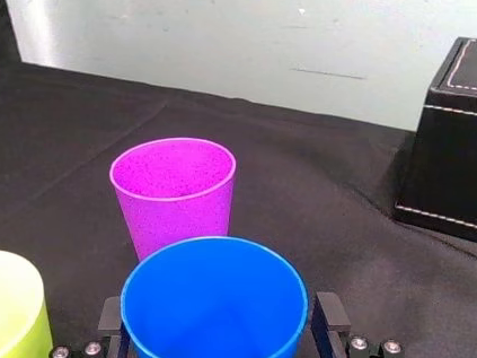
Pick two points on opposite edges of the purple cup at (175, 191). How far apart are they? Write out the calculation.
True size ≈ 5.6 cm
Edge pixels: (120, 207), (234, 174)
Size in the image = √((234 - 120)² + (207 - 174)²) = 119 px
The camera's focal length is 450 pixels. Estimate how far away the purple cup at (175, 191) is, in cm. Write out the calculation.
Distance = focal length · true size / size in the image = 450 · 5.6 / 119 = 21.2 cm
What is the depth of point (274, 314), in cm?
17.9
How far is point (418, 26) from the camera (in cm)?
59.6
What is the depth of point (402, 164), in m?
0.369
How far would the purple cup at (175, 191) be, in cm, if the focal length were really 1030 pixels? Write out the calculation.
Distance = focal length · true size / size in the image = 1030 · 5.6 / 119 = 48.5 cm
